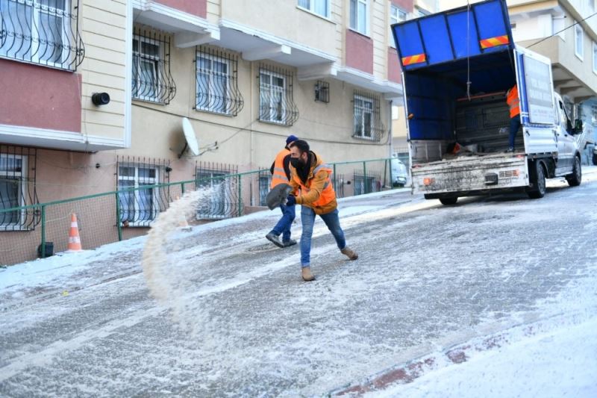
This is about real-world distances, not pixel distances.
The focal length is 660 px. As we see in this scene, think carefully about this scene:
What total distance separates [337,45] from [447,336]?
586 inches

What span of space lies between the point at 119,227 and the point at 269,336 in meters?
7.64

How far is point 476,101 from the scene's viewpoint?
49.3 feet

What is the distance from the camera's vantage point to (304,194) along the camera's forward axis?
7141 millimetres

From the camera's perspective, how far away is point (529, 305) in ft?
18.2

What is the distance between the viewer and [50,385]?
4.79m

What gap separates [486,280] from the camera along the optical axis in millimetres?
6559

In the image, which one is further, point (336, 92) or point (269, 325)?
point (336, 92)

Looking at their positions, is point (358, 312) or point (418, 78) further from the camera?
point (418, 78)

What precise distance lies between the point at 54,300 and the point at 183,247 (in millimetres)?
3459

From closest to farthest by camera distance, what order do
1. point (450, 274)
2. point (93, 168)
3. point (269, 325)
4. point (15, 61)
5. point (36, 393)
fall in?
point (36, 393)
point (269, 325)
point (450, 274)
point (15, 61)
point (93, 168)

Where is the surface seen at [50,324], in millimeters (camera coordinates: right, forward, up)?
(-2546, 6754, -1286)

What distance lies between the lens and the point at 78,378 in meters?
4.91

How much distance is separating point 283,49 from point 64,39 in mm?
6182

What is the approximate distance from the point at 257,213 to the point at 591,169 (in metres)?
16.9

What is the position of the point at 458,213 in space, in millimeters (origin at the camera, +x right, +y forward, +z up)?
(2937, 12078, -274)

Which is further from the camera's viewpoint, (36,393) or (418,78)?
(418,78)

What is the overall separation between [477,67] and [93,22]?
793cm

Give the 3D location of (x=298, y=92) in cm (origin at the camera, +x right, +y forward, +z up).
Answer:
(1, 1900, 308)

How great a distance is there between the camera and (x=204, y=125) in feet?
52.1

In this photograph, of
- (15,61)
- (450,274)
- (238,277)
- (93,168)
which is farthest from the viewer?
(93,168)

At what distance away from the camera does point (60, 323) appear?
6.75 meters

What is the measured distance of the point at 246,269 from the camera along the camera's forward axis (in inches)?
343
